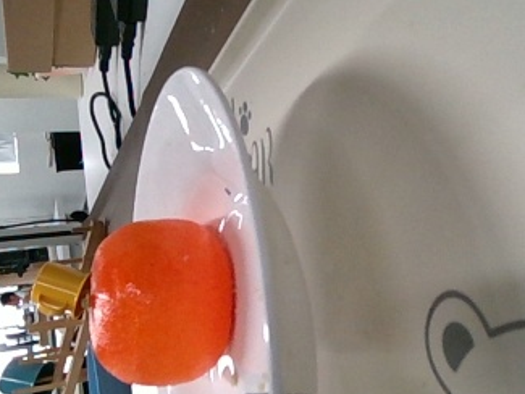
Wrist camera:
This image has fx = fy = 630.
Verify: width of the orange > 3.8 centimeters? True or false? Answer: True
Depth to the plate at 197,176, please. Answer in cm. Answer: 27.5
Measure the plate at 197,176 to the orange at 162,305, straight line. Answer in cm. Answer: 6.3
